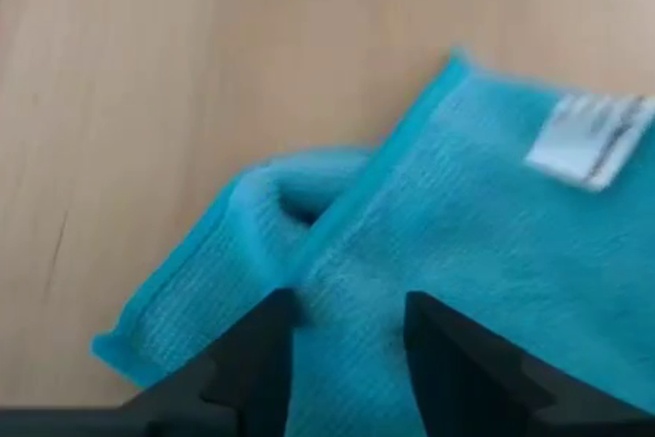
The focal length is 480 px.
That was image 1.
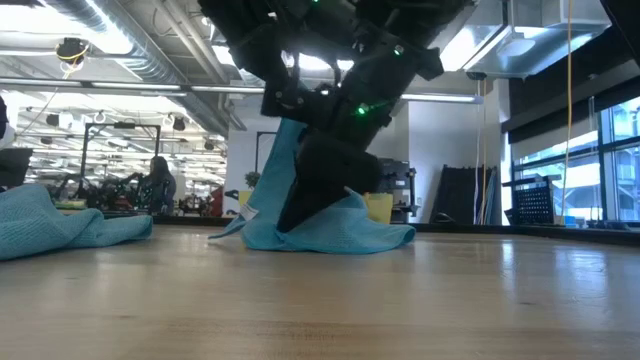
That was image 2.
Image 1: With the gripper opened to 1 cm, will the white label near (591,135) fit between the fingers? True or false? false
